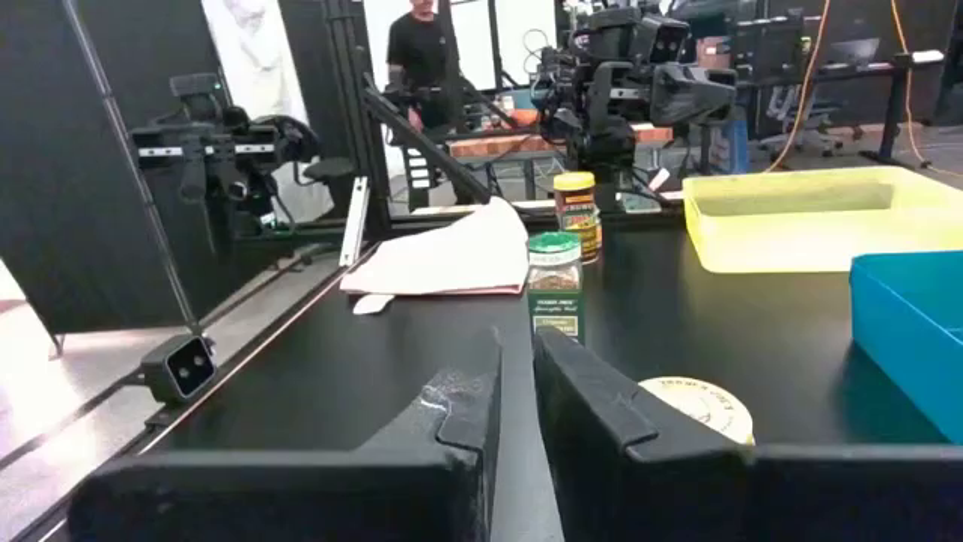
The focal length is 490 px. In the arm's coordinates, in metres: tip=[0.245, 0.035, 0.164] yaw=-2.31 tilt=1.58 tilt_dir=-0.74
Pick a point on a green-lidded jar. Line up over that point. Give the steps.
Green-lidded jar: pixel (557, 309)
Spot straight below the gripper: below the image
Offset right in the image ≈ 0.037 m
Offset up in the image ≈ 0.260 m
Image right, in the arm's axes = (cos(yaw), sin(yaw)) = (cos(-2.31), sin(-2.31)) = (-0.674, -0.739)
Image up, in the arm's axes = (-sin(yaw), cos(yaw)) = (0.739, -0.674)
Move = offset right × image right + offset up × image up = 0.037 × (-0.674, -0.739) + 0.260 × (0.739, -0.674) = (0.167, -0.203) m
Goal = tip + move = (0.245, 0.035) + (0.167, -0.203) = (0.412, -0.168) m
Distance to move = √(0.167² + (-0.203)²) = 0.263 m
Lined up before the move (within 0.02 m)? 0.263 ≥ 0.02, so no
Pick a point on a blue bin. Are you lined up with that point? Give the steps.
Blue bin: pixel (921, 328)
Spot straight below the gripper: below the image
Offset right in the image ≈ 0.246 m
Offset up in the image ≈ 0.171 m
Image right, in the arm's axes = (cos(yaw), sin(yaw)) = (cos(-2.31), sin(-2.31)) = (-0.674, -0.739)
Image up, in the arm's axes = (-sin(yaw), cos(yaw)) = (0.739, -0.674)
Move = offset right × image right + offset up × image up = 0.246 × (-0.674, -0.739) + 0.171 × (0.739, -0.674) = (-0.039, -0.297) m
Goal = tip + move = (0.245, 0.035) + (-0.039, -0.297) = (0.206, -0.262) m
Distance to move = √((-0.039)² + (-0.297)²) = 0.300 m
Lined up (within 0.02 m)? 0.300 ≥ 0.02, so no
